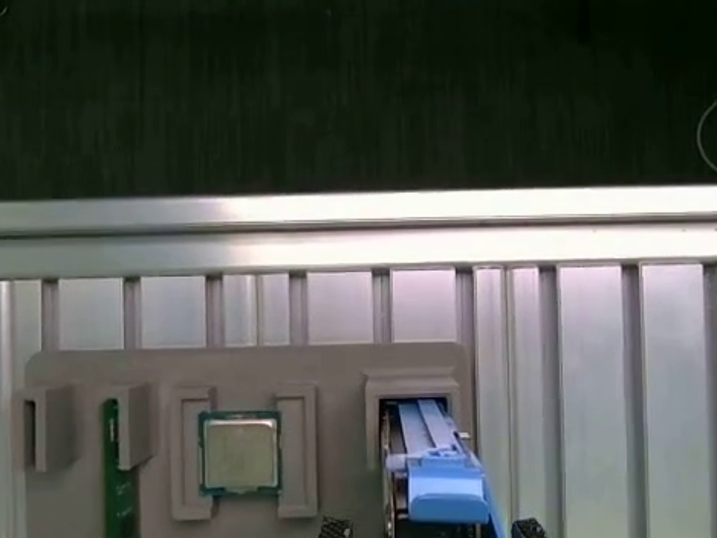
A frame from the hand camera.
### Estimate how far from the lens the upright disk at [444, 500] is. Roughly is fine.
12 cm

### I'm checking: the spot at pixel [346, 332] further than 39 cm from the camera?
No

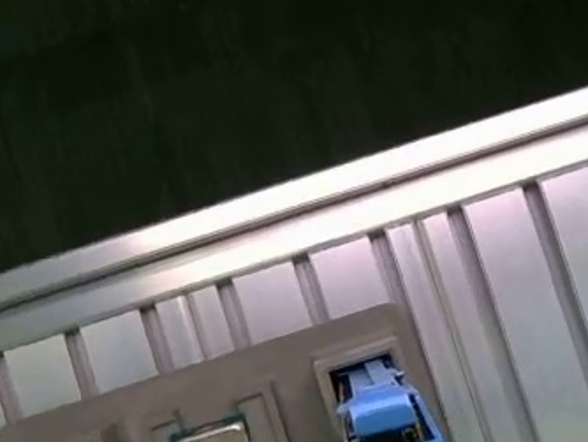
### Estimate how far from the lens the spot at pixel [236, 139] is. Roughly is fine.
118 cm

### I'm checking: the spot at pixel [571, 22] further than 90 cm from the camera?
Yes

